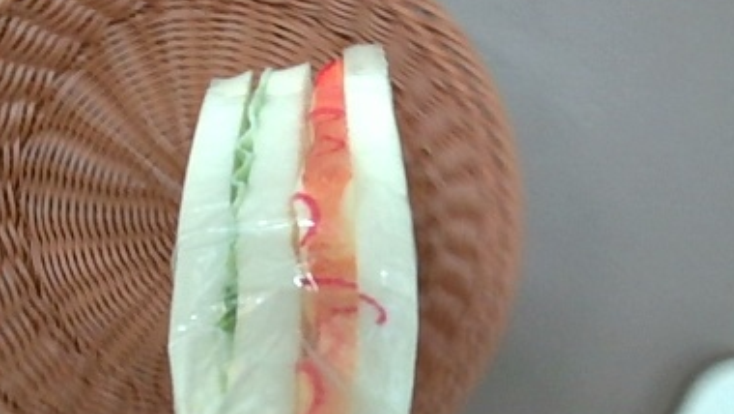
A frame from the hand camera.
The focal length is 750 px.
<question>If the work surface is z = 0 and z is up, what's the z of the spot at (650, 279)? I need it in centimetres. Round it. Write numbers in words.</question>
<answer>Zero centimetres</answer>
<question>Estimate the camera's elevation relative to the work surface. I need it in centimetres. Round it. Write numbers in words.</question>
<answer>Forty centimetres</answer>
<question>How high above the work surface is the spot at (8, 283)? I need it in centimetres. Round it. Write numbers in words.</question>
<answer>Two centimetres</answer>
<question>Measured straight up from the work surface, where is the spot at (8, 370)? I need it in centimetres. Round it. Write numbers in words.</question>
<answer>Four centimetres</answer>
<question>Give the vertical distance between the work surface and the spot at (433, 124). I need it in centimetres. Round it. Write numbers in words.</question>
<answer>Three centimetres</answer>
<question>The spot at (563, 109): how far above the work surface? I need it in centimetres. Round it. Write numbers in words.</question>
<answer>Zero centimetres</answer>
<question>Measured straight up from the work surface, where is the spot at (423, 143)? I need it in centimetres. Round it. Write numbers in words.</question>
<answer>Two centimetres</answer>
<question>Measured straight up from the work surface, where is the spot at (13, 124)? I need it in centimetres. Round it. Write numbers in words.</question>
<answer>Two centimetres</answer>
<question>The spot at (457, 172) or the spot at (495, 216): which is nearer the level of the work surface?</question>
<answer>The spot at (457, 172)</answer>
